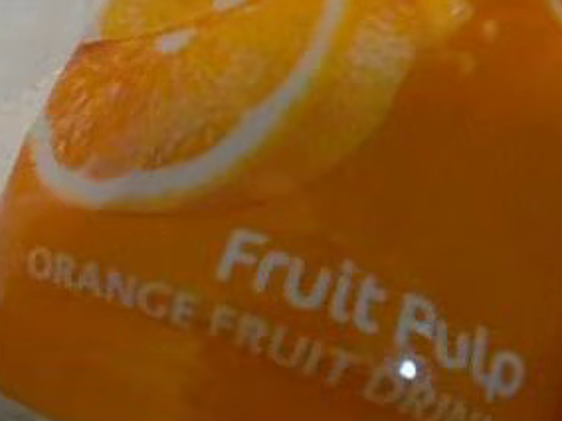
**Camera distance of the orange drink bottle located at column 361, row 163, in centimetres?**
Close to 6.8 centimetres.

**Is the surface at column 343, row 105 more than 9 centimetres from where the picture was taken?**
no

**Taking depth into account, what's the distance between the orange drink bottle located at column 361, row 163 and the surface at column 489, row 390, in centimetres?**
Approximately 2.1 centimetres.

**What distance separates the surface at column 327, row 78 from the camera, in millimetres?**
I'd estimate 70 millimetres.

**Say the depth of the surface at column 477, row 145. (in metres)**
Depth: 0.070 metres.

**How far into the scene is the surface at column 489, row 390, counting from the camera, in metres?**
That's 0.067 metres.

